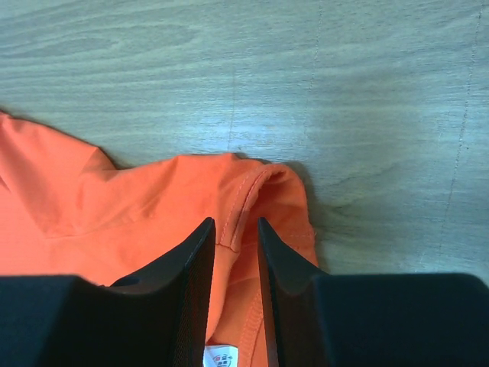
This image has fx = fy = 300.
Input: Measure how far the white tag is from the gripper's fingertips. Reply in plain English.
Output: Something like 11.3 centimeters.
